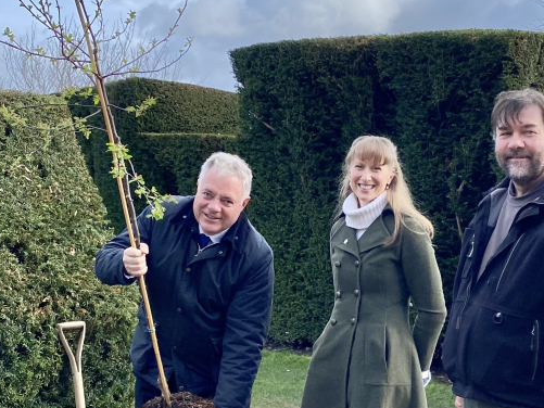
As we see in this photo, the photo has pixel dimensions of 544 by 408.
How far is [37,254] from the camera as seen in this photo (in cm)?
458

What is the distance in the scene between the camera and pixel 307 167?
867 centimetres

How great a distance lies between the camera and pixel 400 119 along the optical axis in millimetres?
7889

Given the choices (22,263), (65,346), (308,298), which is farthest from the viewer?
(308,298)

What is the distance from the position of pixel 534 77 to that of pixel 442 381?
326 centimetres

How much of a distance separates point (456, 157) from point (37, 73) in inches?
794

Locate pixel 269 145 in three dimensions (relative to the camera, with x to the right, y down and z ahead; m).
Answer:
(-0.02, -0.70, 9.13)

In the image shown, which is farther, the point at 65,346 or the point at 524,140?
the point at 65,346

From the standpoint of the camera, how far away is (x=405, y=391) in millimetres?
3405

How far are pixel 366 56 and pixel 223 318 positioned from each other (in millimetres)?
5447

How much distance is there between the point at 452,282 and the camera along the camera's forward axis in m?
7.52

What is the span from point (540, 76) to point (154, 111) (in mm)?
6481

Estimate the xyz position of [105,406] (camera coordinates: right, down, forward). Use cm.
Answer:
(-101, 123, 467)

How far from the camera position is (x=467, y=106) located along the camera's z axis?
7409 millimetres

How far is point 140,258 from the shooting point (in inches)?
114

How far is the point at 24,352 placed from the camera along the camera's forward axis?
428 centimetres

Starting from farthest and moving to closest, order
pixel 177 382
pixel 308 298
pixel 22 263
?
pixel 308 298, pixel 22 263, pixel 177 382

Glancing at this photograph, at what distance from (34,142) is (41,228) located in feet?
2.85

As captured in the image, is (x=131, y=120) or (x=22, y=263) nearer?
(x=22, y=263)

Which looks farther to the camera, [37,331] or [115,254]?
[37,331]

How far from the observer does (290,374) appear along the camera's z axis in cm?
821

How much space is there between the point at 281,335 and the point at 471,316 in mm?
6695

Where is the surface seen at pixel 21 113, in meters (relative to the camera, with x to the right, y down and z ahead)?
(-1.79, -0.65, 5.46)
